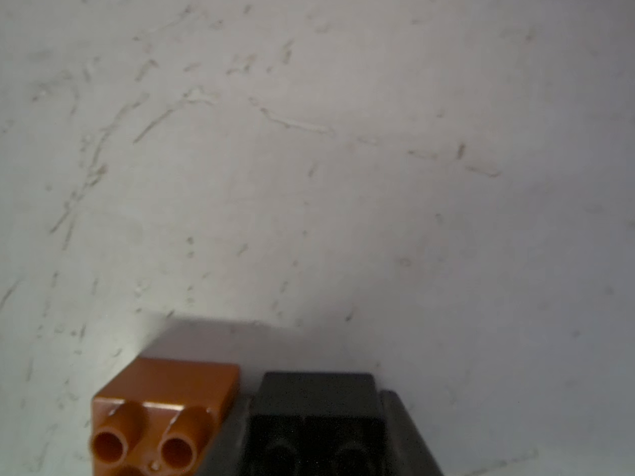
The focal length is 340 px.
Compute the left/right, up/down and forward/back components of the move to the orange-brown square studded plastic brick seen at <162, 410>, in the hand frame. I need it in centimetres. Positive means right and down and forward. -3.7, -1.2, -0.8
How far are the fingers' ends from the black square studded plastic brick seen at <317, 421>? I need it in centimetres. 1.8
